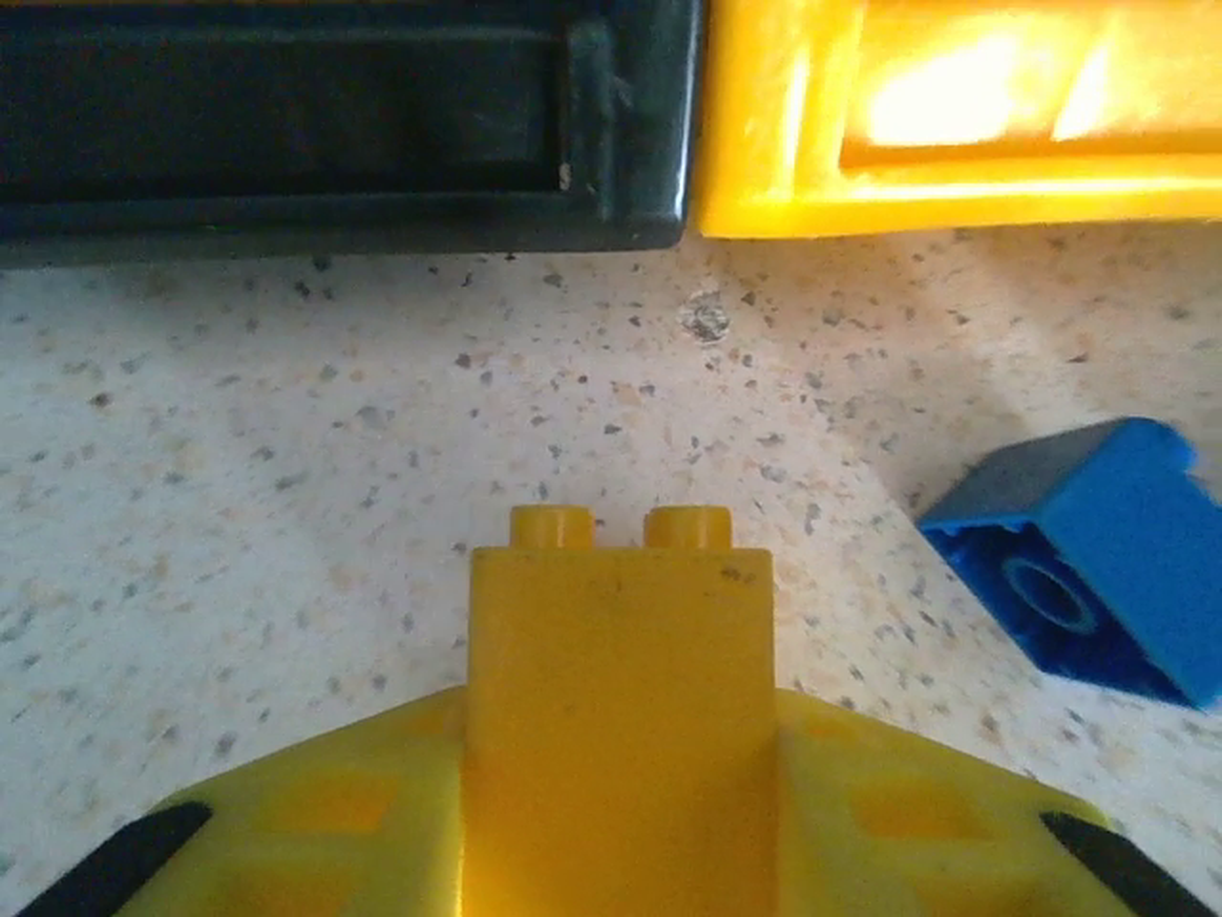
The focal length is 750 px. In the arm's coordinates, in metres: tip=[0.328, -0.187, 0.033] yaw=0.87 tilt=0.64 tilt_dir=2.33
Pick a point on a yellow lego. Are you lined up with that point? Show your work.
Yellow lego: at (623, 698)
Spot straight below the gripper: (621, 730)
Gap right in the picture ≈ 0.000 m
Gap up in the picture ≈ 0.006 m
Picture right, in the arm's axes = (cos(yaw), sin(yaw)) = (cos(0.87), sin(0.87)) = (0.645, 0.764)
Picture up, in the arm's axes = (-sin(yaw), cos(yaw)) = (-0.764, 0.645)
Move = gap right × picture right + gap up × picture up = 0.000 × (0.645, 0.764) + 0.006 × (-0.764, 0.645) = (-0.005, 0.004) m
Target = tip + move = (0.328, -0.187) + (-0.005, 0.004) = (0.323, -0.183) m
Distance to move = √((-0.005)² + 0.004²) = 0.006 m
Lined up (within 0.02 m)? 0.006 < 0.02, so yes
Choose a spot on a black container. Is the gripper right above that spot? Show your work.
Black container: at (342, 117)
Spot straight below the gripper: (621, 730)
Gap right in the picture ≈ -0.033 m
Gap up in the picture ≈ 0.070 m
Picture right, in the arm's axes = (cos(yaw), sin(yaw)) = (cos(0.87), sin(0.87)) = (0.645, 0.764)
Picture up, in the arm's axes = (-sin(yaw), cos(yaw)) = (-0.764, 0.645)
Move = gap right × picture right + gap up × picture up = -0.033 × (0.645, 0.764) + 0.070 × (-0.764, 0.645) = (-0.075, 0.020) m
Target = tip + move = (0.328, -0.187) + (-0.075, 0.020) = (0.253, -0.167) m
Distance to move = √((-0.075)² + 0.020²) = 0.078 m
Lined up (within 0.02 m)? 0.078 ≥ 0.02, so no
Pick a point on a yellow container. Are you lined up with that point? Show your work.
Yellow container: at (953, 117)
Spot straight below the gripper: (621, 730)
Gap right in the picture ≈ 0.037 m
Gap up in the picture ≈ 0.072 m
Picture right, in the arm's axes = (cos(yaw), sin(yaw)) = (cos(0.87), sin(0.87)) = (0.645, 0.764)
Picture up, in the arm's axes = (-sin(yaw), cos(yaw)) = (-0.764, 0.645)
Move = gap right × picture right + gap up × picture up = 0.037 × (0.645, 0.764) + 0.072 × (-0.764, 0.645) = (-0.031, 0.075) m
Target = tip + move = (0.328, -0.187) + (-0.031, 0.075) = (0.297, -0.112) m
Distance to move = √((-0.031)² + 0.075²) = 0.081 m
Lined up (within 0.02 m)? 0.081 ≥ 0.02, so no
